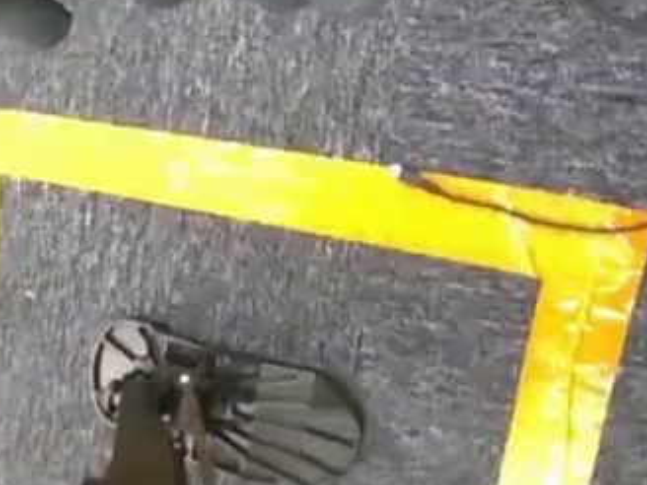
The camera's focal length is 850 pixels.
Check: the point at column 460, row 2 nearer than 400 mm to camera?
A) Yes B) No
B)

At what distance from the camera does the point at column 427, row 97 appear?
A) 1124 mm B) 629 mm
B)

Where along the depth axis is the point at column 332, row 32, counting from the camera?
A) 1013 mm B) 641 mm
B)

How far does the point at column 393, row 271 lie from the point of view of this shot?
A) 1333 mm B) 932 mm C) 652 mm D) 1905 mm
C)

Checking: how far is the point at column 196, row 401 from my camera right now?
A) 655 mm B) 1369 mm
A)

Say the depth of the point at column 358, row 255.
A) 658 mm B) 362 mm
A)

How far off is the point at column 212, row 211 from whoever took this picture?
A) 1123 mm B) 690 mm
B)

